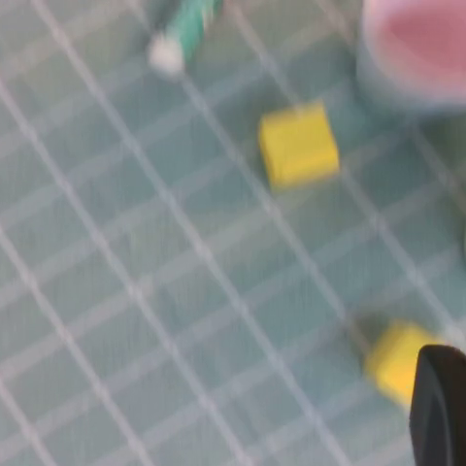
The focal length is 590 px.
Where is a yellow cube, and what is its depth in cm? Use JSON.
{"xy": [298, 146], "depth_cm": 31.9}
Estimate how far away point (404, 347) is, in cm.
30.9
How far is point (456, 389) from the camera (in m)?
0.094
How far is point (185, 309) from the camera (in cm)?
35.1
